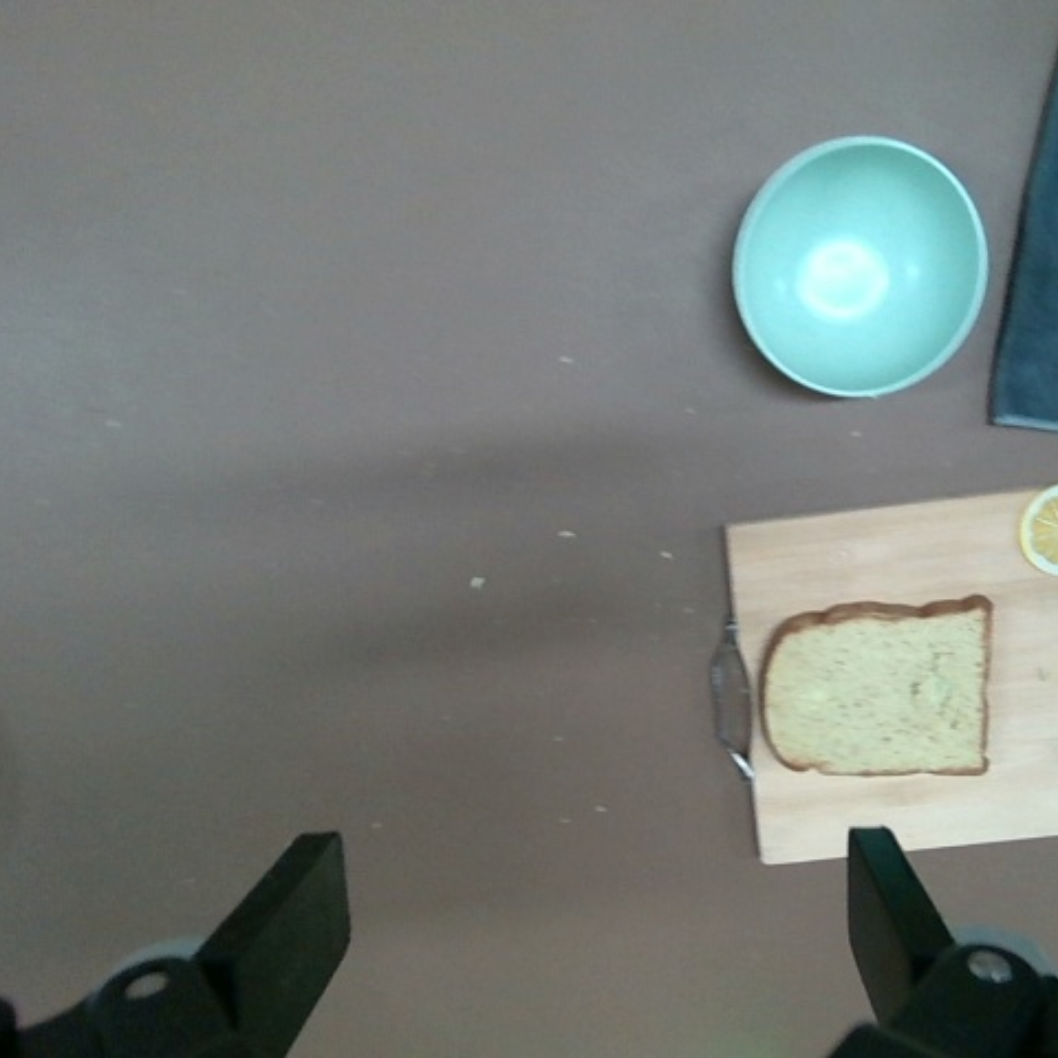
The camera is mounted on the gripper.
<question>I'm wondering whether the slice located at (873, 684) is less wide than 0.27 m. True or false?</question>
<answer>true</answer>
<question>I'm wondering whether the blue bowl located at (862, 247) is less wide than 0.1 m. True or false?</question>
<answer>false</answer>
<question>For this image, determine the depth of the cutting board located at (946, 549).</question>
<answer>~52.6 cm</answer>
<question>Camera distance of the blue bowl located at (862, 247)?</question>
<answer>~48.7 cm</answer>
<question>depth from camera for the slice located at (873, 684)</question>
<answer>~54.5 cm</answer>
